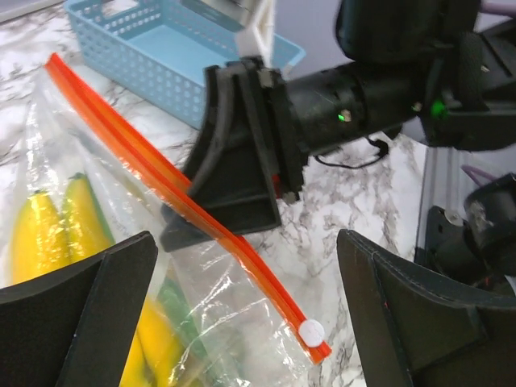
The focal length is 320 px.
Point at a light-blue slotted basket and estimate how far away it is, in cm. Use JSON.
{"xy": [153, 47], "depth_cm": 54.7}
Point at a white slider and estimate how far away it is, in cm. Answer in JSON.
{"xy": [255, 39], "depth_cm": 18.5}
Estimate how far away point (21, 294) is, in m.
0.07
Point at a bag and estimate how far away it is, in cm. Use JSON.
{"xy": [221, 324], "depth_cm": 20.0}
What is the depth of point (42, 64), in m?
0.46
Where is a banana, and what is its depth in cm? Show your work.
Position in the image: (40, 251)
Edge pixels: (12, 239), (64, 231)
Size in pixels = √((64 − 12)² + (239 − 231)²) = 53 px
Real size ≈ 3.4 cm
Distance = focal length × real size ÷ size in pixels = 320 × 3.4 ÷ 53 = 20.5 cm
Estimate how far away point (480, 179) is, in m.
0.57
